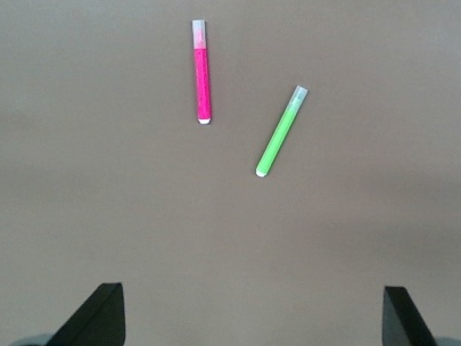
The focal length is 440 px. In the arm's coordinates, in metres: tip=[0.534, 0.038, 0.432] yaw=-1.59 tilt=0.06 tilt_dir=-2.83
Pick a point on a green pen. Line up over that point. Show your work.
Green pen: pixel (290, 112)
Where the gripper would land: (269, 126)
Offset right in the picture: about 0.028 m
Offset up in the picture: about 0.020 m
Picture right, in the arm's axes = (cos(yaw), sin(yaw)) = (cos(-1.59), sin(-1.59)) = (-0.019, -1.000)
Picture up, in the arm's axes = (-sin(yaw), cos(yaw)) = (1.000, -0.019)
Move = offset right * picture right + offset up * picture up = 0.028 * (-0.019, -1.000) + 0.020 * (1.000, -0.019) = (0.019, -0.028) m
Target = tip + move = (0.534, 0.038) + (0.019, -0.028) = (0.553, 0.010) m
Length of the move = sqrt(0.019^2 + (-0.028)^2) = 0.034 m
Already lined up (within 0.02 m)? 0.034 >= 0.02, so no
